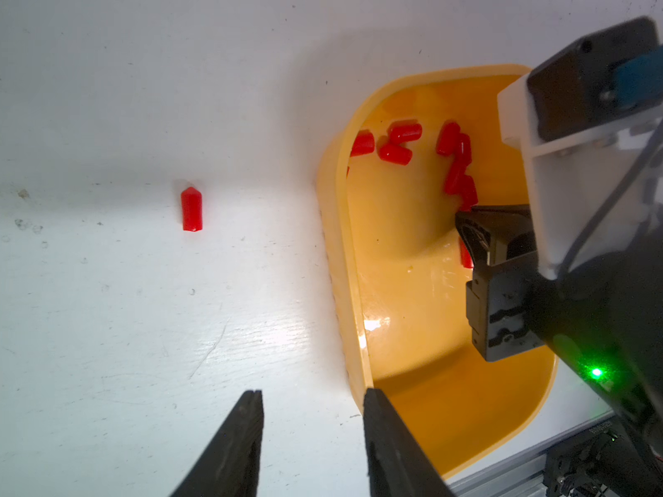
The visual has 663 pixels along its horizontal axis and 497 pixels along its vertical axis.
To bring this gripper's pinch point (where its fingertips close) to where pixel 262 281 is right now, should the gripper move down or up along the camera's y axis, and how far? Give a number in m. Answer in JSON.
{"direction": "up", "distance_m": 0.028}

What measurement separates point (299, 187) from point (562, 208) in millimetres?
141

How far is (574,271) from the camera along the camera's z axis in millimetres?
138

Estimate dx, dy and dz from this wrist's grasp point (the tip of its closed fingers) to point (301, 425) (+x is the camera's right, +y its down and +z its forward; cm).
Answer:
(-1.9, 8.5, 13.1)

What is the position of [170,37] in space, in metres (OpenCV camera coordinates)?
(-0.090, -0.110, 0.149)

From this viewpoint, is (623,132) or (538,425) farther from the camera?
(538,425)

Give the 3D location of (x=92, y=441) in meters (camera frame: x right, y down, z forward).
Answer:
(-0.152, 0.115, 0.169)

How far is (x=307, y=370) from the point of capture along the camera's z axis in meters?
0.220

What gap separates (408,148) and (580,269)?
0.418 feet

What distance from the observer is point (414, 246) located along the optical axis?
235 mm

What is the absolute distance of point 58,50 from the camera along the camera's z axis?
13.2cm

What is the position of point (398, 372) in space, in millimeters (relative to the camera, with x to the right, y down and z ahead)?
(58, 102, 251)

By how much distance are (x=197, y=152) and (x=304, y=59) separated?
89mm

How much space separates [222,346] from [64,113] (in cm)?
15.4

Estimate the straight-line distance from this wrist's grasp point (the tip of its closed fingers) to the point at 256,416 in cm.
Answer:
2.0

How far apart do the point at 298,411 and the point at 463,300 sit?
172 mm

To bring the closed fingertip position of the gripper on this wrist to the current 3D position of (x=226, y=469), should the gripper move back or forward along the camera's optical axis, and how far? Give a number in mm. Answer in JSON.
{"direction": "back", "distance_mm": 34}

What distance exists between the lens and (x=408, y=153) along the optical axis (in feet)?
0.683

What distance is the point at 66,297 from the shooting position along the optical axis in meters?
0.151

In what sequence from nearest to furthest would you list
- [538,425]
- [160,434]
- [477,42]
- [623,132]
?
[623,132] < [160,434] < [477,42] < [538,425]

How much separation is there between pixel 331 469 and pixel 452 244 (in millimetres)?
213

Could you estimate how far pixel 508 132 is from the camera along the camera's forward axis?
144 millimetres

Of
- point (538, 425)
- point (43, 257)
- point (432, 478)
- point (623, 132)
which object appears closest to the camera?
point (432, 478)

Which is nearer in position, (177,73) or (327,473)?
(177,73)

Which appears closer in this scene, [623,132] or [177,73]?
[623,132]

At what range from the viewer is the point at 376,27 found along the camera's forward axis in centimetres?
19.3

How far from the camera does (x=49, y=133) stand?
0.447ft
